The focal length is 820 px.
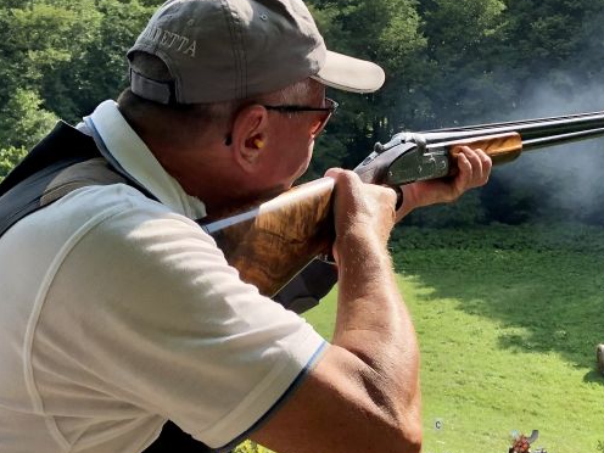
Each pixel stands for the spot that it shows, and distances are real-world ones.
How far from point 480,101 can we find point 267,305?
32692 millimetres

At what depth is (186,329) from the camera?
136 cm

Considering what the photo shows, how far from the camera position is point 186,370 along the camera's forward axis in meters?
1.36

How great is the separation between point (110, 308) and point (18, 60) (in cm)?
3499

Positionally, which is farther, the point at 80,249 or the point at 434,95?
the point at 434,95

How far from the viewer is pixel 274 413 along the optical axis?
138cm

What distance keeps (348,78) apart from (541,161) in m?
29.6

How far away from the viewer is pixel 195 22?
1.73 m

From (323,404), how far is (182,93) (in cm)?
71

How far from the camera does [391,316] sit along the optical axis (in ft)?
5.31

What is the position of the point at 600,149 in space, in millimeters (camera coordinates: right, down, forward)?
(11124, -2877, 30306)

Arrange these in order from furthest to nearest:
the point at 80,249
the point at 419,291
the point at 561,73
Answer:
the point at 561,73 > the point at 419,291 > the point at 80,249

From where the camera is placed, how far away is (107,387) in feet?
4.62

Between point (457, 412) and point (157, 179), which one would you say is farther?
point (457, 412)

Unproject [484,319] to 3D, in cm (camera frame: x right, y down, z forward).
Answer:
(502, 257, 2248)

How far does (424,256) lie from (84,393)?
28.1 meters

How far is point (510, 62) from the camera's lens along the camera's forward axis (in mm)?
33343

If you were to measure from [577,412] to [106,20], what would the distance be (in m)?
28.8

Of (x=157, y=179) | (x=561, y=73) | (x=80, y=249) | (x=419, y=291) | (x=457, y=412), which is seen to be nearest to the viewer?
(x=80, y=249)

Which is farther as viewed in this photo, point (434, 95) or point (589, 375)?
point (434, 95)

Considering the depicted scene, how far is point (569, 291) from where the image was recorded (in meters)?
24.3

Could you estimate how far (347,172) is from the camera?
226 centimetres

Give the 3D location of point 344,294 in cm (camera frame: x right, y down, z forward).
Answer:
(9, 14, 173)
